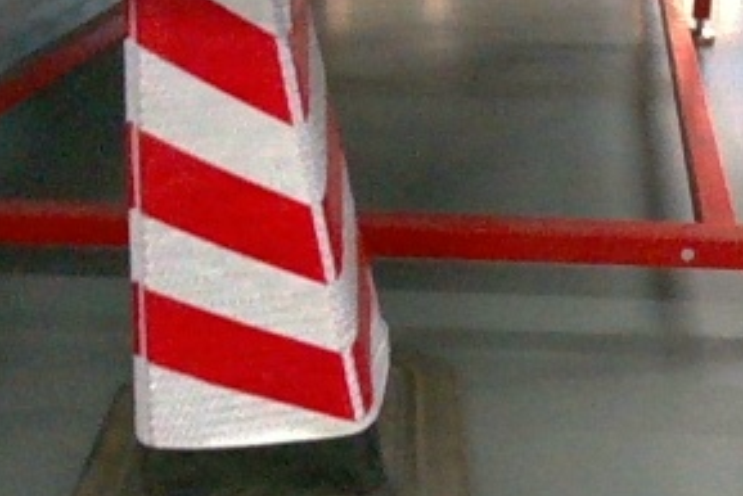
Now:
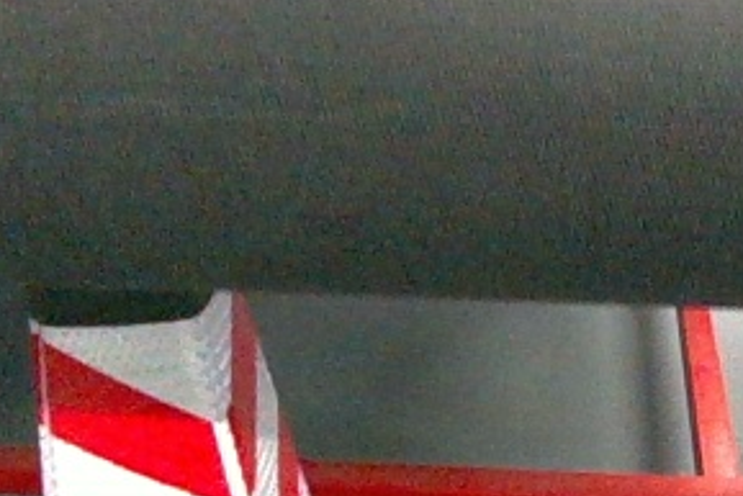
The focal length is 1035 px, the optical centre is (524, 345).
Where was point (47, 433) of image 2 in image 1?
[133, 45]
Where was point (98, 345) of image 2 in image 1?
out of view
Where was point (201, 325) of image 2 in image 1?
out of view
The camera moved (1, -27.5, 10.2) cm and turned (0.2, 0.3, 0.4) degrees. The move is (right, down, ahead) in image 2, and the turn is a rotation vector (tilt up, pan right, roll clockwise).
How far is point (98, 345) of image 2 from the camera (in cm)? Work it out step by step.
In image 1: out of view, so can't triangulate
Depth ≈ 63.7 cm
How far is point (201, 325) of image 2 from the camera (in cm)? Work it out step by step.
In image 1: out of view, so can't triangulate
Depth ≈ 64.5 cm
